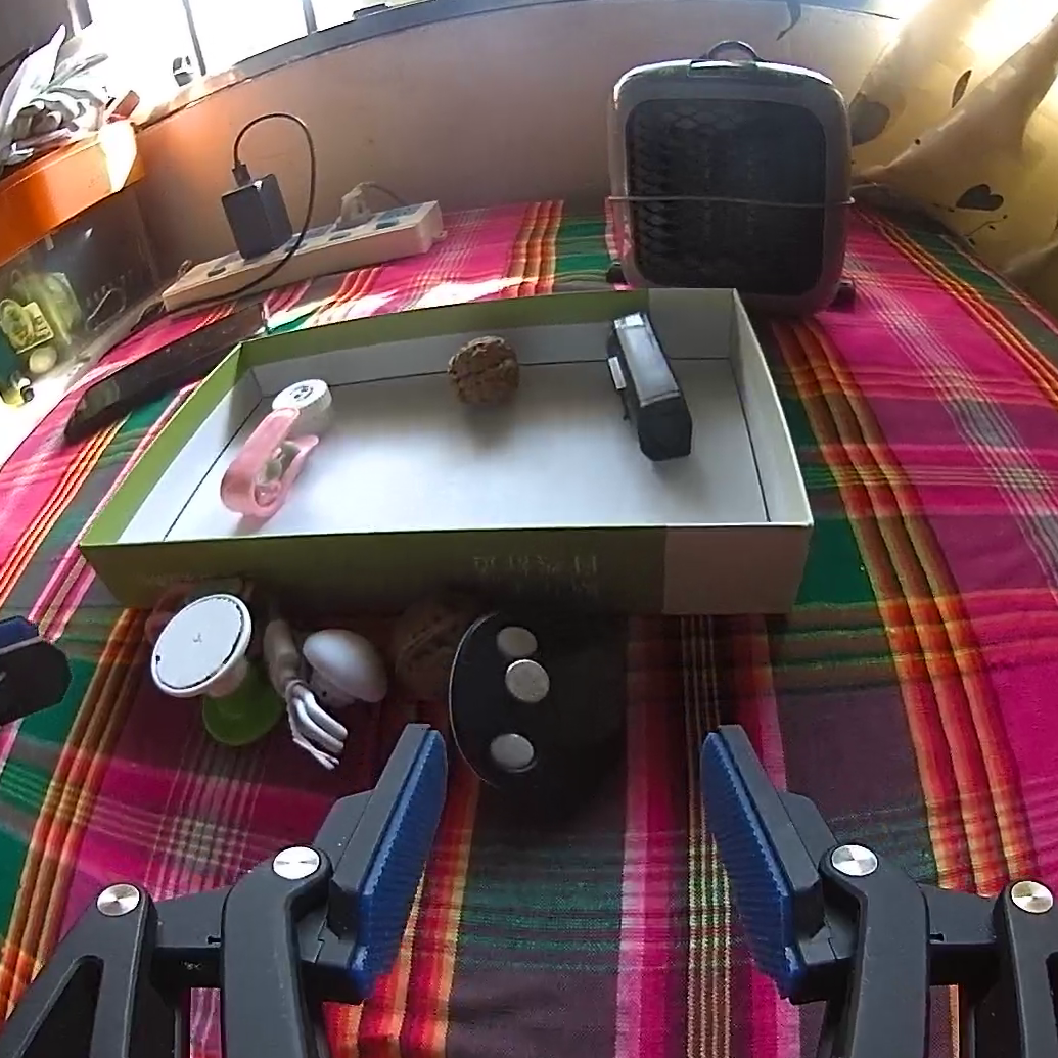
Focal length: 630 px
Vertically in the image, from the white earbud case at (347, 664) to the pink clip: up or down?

Up.

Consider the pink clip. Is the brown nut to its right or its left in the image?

Right.

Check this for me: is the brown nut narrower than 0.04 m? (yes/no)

Yes.

